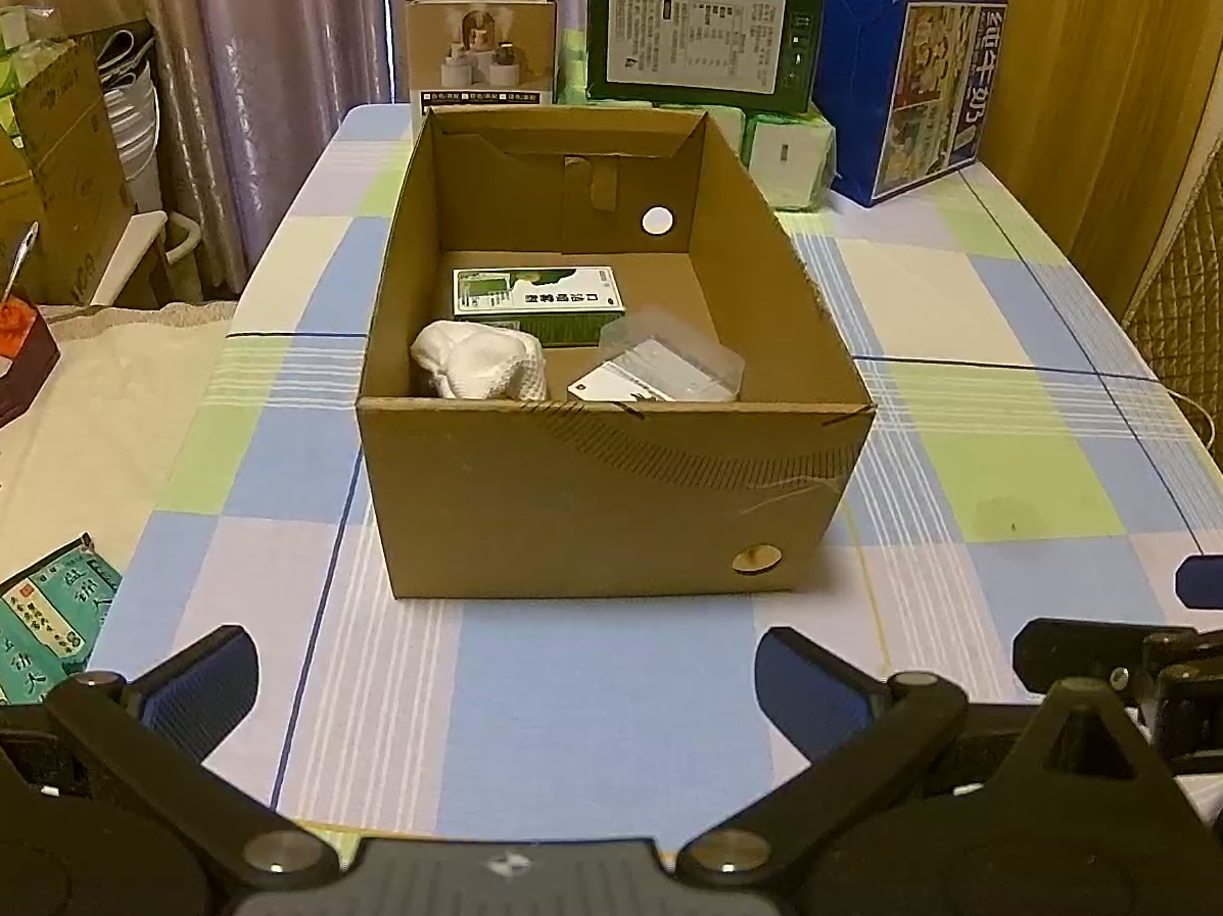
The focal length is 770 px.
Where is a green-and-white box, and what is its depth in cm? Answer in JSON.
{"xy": [559, 304], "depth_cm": 50.7}
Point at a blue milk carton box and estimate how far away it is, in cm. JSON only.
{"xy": [911, 46], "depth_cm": 57.1}
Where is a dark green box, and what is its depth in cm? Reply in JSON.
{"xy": [690, 18], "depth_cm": 55.7}
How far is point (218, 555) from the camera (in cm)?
40.1
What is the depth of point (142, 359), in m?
0.959
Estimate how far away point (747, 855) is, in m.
0.058
